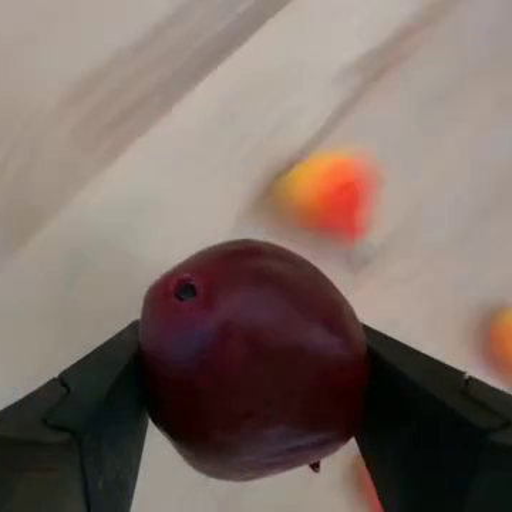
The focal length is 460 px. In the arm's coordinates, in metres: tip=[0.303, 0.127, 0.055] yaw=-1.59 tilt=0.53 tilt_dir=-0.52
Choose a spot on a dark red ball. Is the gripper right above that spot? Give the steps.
Dark red ball: pixel (253, 357)
Going straight down, the gripper lands at: (240, 336)
Error right in the image ≈ -0.009 m (as if seen from straight overhead; perspective puts the point's pixel right of the landing spot)
Error up in the image ≈ -0.001 m
Image right, in the arm's axes = (cos(yaw), sin(yaw)) = (cos(-1.59), sin(-1.59)) = (-0.019, -1.000)
Image up, in the arm's axes = (-sin(yaw), cos(yaw)) = (1.000, -0.019)
Move = error right · image right + error up · image up = -0.009 · (-0.019, -1.000) + (-0.001) · (1.000, -0.019) = (-0.001, 0.009) m
Goal = tip + move = (0.303, 0.127) + (-0.001, 0.009) = (0.302, 0.136) m
Length of the move = √((-0.001)² + 0.009²) = 0.009 m
Lined up (within 0.02 m)? 0.009 < 0.02, so yes
